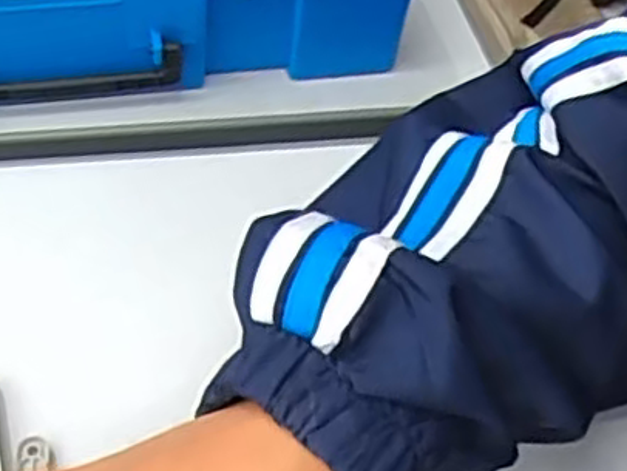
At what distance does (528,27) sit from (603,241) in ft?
4.116

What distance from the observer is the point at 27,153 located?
0.425 meters

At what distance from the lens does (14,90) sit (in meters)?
0.429

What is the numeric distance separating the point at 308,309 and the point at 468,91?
0.736 ft

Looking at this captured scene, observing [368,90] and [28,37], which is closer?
[28,37]

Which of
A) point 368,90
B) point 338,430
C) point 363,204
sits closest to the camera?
point 338,430

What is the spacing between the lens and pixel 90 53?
43.0 centimetres

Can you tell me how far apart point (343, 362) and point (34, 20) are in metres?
0.240

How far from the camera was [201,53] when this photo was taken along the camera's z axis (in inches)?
17.69

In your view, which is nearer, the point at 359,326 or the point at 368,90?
the point at 359,326

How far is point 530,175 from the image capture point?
0.350 metres

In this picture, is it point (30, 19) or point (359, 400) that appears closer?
point (359, 400)

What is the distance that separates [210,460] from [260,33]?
256 mm

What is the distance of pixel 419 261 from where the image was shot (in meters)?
0.279

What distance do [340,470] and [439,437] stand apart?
3.4 centimetres

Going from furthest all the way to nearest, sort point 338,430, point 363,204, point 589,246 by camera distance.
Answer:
point 363,204
point 589,246
point 338,430

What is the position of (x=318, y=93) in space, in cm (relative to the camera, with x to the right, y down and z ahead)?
(0.2, -7.4, 47.8)

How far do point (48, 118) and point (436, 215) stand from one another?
0.686 feet

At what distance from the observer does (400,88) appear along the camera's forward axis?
489 mm

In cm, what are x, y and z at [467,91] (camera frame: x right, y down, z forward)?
(7.5, -7.2, 46.3)

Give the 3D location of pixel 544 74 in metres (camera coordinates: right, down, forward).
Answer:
(0.090, -0.064, 0.373)

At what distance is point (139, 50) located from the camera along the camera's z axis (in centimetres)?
43.3

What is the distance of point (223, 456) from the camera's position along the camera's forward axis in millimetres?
256
